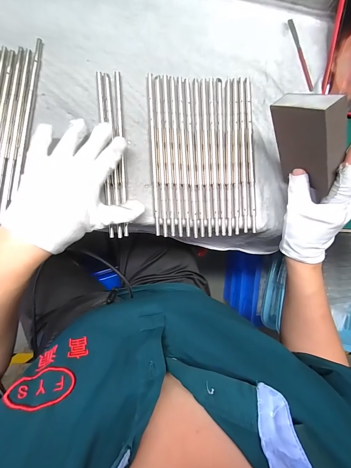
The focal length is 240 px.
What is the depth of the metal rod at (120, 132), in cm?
30.8
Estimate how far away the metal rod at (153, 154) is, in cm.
31.3
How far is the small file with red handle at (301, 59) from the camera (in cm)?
34.2
